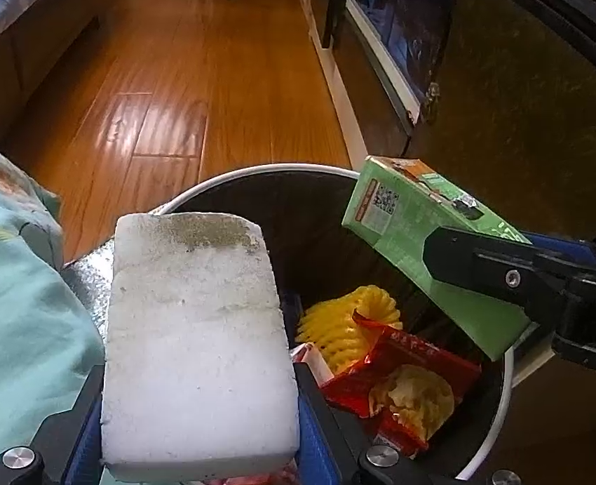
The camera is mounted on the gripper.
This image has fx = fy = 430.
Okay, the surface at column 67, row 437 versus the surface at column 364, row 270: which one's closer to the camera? The surface at column 67, row 437.
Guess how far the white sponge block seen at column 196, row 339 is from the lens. 10.4 centimetres.
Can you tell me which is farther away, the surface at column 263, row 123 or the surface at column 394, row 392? The surface at column 263, row 123.
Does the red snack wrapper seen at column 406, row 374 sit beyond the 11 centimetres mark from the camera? Yep.
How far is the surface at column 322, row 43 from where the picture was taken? 113.6 centimetres.
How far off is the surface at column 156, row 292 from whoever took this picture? 11.1 centimetres.
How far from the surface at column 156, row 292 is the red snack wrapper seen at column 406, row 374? 15.5 centimetres.
